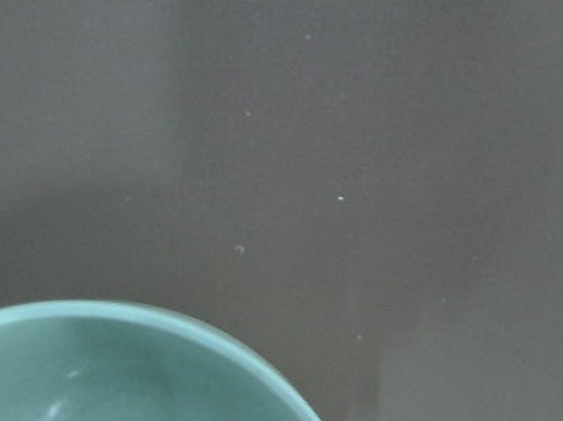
The estimated depth of the spot at pixel (351, 266) from the camera is 191 mm.
The camera is separated from the spot at pixel (516, 215) by 190 mm.
The depth of the spot at pixel (531, 200) is 190 mm.
The photo places the spot at pixel (241, 280) at a depth of 192 mm.
From the lens, the spot at pixel (397, 239) is about 191 mm away.
Straight-line distance, the spot at pixel (310, 258) to the spot at pixel (516, 215): 63 mm.
The z-distance from the camera to the spot at pixel (410, 306) is 192 mm.
The vector from the spot at pixel (351, 266) to the spot at pixel (531, 200) has a length of 58 mm.
